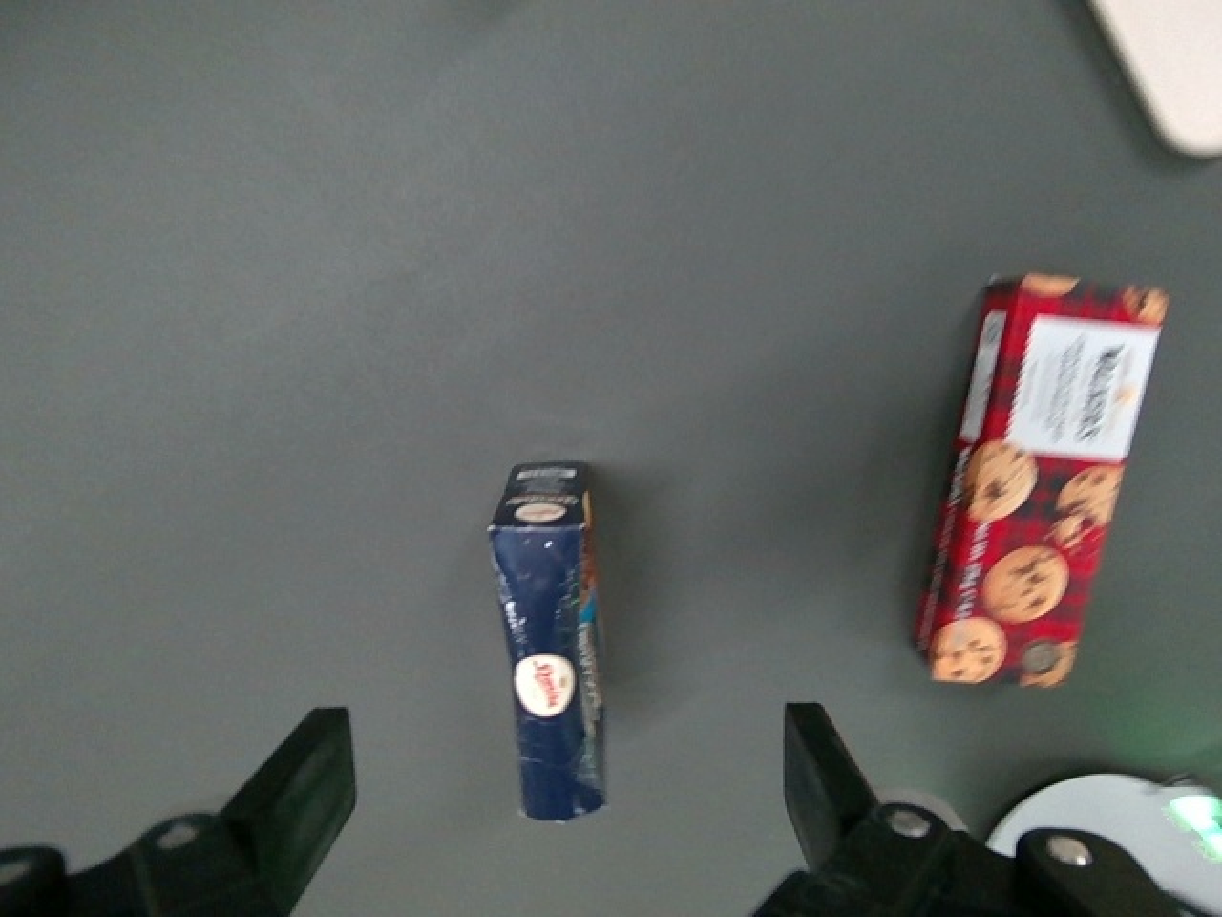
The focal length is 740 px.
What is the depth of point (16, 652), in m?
0.440
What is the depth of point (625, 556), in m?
0.440
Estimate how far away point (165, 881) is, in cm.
9.3
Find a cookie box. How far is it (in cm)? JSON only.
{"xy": [548, 639], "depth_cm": 32.6}
